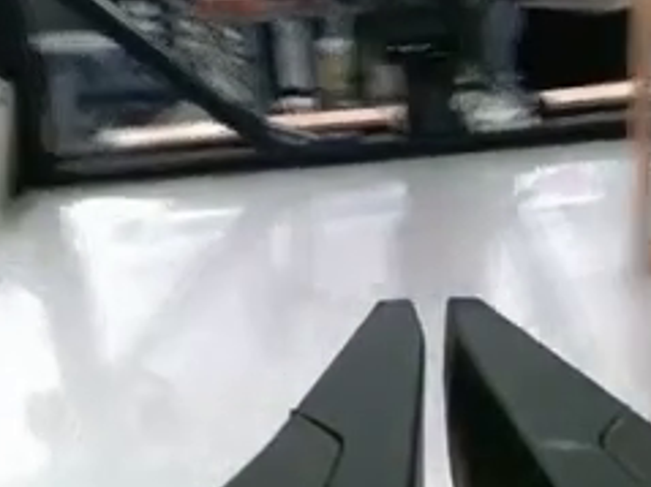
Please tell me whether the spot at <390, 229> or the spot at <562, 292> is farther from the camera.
spot at <390, 229>

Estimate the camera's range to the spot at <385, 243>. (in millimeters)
604

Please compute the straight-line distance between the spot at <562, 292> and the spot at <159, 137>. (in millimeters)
478

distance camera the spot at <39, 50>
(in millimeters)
780

